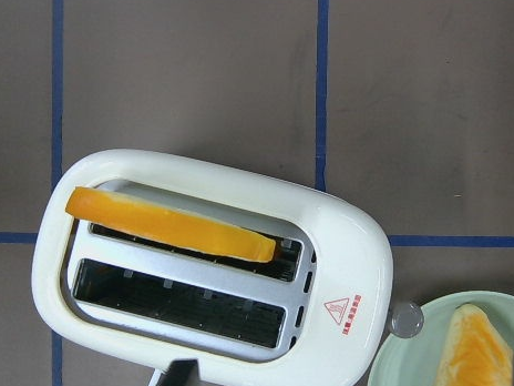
Going by the picture from the wrist, should the gripper shift up or shift down to point at the pale green plate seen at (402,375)? Use a full sentence. Answer: In the wrist camera frame, the gripper points at the pale green plate by going down.
From fingertips to the red triangle warning sticker, what's the distance? No need to be exact. Use a full sentence. Answer: Right now, the red triangle warning sticker is 0.15 m from the gripper tips.
distance from camera to the white two-slot toaster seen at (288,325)? No need to be exact. Use a full sentence. Answer: Measured from the camera, the white two-slot toaster is 0.32 m away.
sideways move needed to align with the white two-slot toaster? No need to be exact. Use a full sentence. Answer: The left/right gap between the gripper fingers and the white two-slot toaster measures 0.03 m left.
